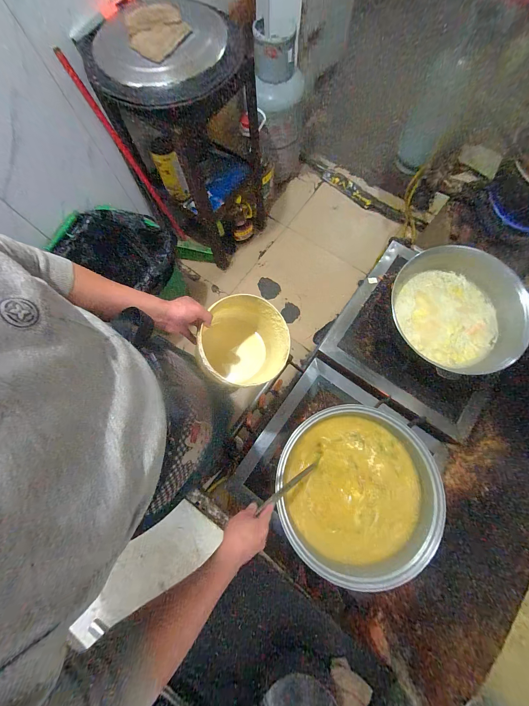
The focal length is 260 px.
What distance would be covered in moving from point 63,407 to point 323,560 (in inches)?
31.63

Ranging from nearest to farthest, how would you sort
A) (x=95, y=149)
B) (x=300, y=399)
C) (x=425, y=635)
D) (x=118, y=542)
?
(x=118, y=542) → (x=425, y=635) → (x=300, y=399) → (x=95, y=149)

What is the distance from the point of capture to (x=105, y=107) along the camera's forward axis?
0.994 meters

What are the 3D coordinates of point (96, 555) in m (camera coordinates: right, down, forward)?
(-0.145, 0.175, 0.223)

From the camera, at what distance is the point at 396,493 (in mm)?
770

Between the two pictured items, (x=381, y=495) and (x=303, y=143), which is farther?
(x=303, y=143)

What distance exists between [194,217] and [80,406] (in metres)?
1.522

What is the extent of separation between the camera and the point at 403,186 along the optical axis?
170.5cm

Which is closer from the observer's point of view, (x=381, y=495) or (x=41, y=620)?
(x=41, y=620)

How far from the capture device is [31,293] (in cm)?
22.5

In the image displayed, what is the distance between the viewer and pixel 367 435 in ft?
2.673

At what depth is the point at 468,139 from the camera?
1305 mm

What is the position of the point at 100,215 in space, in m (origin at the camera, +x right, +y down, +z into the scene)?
(-0.696, -0.584, 1.101)

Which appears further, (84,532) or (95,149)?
(95,149)

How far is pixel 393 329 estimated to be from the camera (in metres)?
0.989

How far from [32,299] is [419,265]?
1197 mm

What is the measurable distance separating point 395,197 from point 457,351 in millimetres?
1386

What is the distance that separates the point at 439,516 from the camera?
28.50 inches

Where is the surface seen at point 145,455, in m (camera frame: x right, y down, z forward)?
(-0.138, 0.119, 0.300)

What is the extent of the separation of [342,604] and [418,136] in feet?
7.321

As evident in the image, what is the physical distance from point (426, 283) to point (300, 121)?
1391mm

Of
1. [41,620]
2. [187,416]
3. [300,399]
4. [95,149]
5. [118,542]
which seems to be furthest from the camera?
[95,149]

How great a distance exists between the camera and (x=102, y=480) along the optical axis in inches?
9.50
